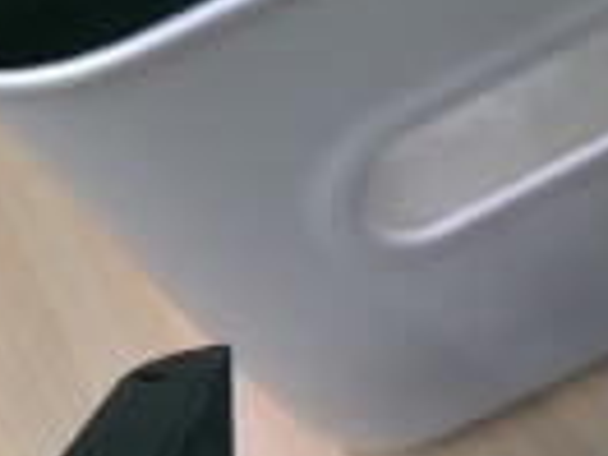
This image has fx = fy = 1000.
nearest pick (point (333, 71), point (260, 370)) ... Point (333, 71).
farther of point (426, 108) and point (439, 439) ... Point (439, 439).
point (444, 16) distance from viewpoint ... 14 cm.
